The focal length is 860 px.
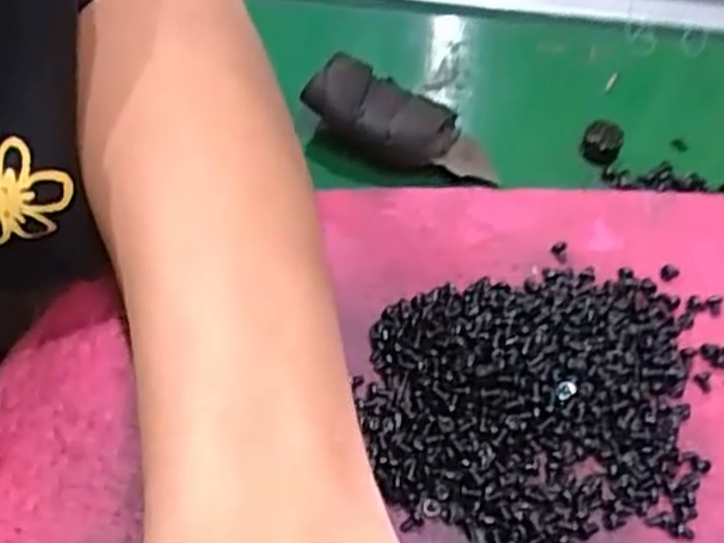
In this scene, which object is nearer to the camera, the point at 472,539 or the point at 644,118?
the point at 472,539

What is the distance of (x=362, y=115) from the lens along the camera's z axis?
307mm

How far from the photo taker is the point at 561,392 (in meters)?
0.247

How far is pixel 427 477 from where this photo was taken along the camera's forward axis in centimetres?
23.4

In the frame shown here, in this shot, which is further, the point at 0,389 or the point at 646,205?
the point at 646,205

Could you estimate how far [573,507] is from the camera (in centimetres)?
23.6

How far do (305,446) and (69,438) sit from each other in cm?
10.3

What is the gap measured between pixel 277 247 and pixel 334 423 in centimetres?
4.5

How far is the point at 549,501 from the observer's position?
0.776ft

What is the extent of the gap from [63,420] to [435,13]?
9.05 inches

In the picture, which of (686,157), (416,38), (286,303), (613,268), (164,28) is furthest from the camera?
(416,38)

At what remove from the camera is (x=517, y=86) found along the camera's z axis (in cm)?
36.1

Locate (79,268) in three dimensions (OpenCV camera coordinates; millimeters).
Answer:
(-89, 0, 270)

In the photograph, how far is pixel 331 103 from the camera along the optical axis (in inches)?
12.10

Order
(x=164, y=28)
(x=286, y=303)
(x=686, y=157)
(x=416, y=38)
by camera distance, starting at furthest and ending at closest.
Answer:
(x=416, y=38) > (x=686, y=157) > (x=164, y=28) > (x=286, y=303)

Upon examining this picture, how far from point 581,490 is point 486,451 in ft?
0.096

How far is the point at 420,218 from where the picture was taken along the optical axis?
0.960ft

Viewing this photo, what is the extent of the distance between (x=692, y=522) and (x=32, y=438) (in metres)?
0.189

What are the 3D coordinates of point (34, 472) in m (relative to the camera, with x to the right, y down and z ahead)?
(-0.092, 0.056, 0.236)

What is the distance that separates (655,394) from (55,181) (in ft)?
0.604

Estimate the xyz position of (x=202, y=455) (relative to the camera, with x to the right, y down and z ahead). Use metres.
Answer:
(-0.030, 0.035, 0.160)

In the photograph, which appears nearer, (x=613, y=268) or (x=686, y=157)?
(x=613, y=268)

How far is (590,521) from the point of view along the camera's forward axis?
0.771ft
